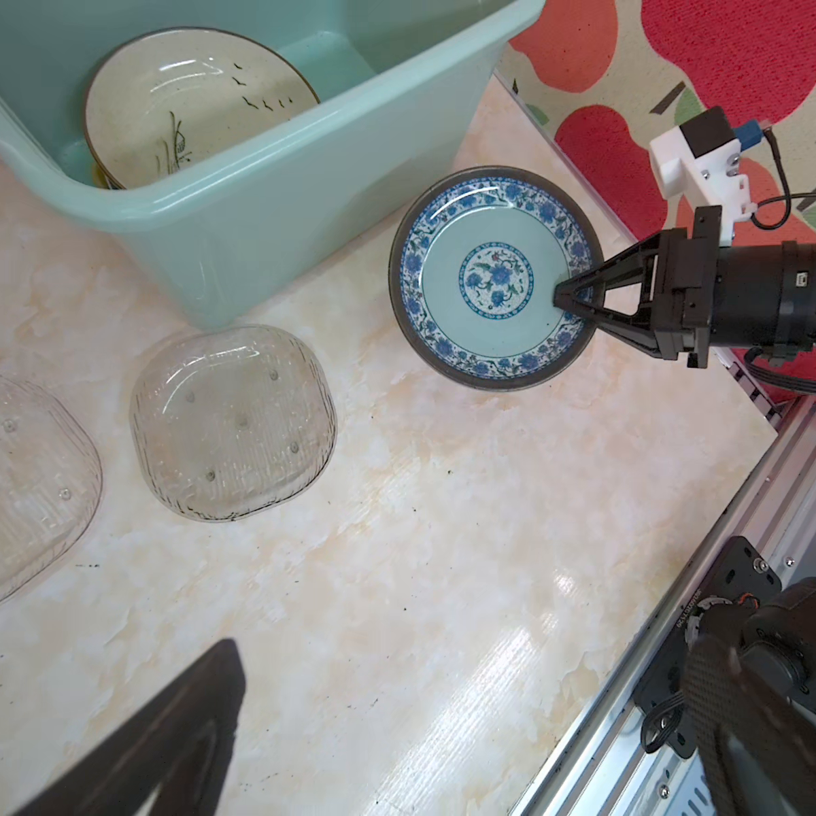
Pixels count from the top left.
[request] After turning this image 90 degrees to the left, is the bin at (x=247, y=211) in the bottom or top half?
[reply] Bottom.
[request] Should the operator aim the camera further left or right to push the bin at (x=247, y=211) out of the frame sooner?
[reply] Right.
